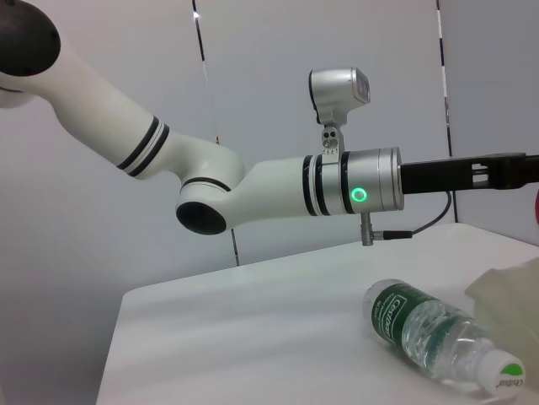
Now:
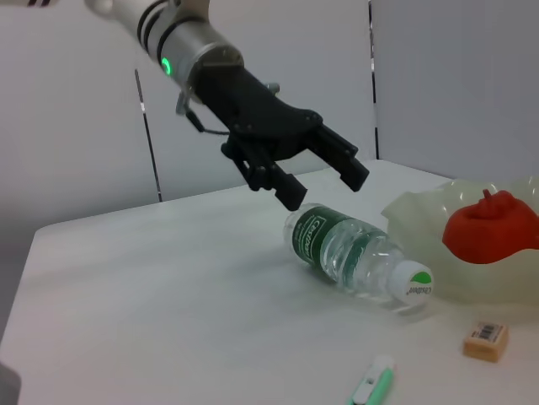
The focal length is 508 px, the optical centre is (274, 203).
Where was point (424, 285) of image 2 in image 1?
[514, 377]
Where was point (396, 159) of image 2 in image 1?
[476, 223]
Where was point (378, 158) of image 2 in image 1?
[457, 221]
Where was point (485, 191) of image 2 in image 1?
out of view
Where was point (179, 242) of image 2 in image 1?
[257, 311]
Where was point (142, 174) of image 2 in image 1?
[221, 238]
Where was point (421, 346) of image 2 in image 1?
out of view
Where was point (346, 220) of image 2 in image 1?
[428, 301]
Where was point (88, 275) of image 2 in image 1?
[172, 344]
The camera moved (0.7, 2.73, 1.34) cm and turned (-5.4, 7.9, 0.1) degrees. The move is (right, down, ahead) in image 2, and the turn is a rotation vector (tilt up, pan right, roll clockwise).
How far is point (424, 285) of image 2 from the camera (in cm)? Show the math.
Same point in image 1: (514, 377)
Lens distortion: small
Corrected for the turn = (514, 377) rotated by (5.4, -7.9, -0.1) degrees = (428, 317)
Shift in y = 317 − 285 = 32 px
Pixels from centre = 317 − 203 = 114 px
Depth = (focal length × move down − pixels from centre × move ahead) / shift = (508 × 2.73 − 114 × 1.34) / 32 = (1386.84 − 152.76) / 32 = 1234.08 / 32 = 38.6 cm
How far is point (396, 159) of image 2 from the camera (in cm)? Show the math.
Same point in image 1: (476, 223)
Lens distortion: small
Corrected for the turn = (476, 223) rotated by (5.4, -7.9, -0.1) degrees = (399, 175)
Shift in y = 175 − 159 = 16 px
Pixels from centre = 175 − 203 = -28 px
Depth = (focal length × move down − pixels from centre × move ahead) / shift = (508 × 2.73 − (-28) × 1.34) / 16 = (1386.84 − (-37.52)) / 16 = 1424.36 / 16 = 89.0 cm
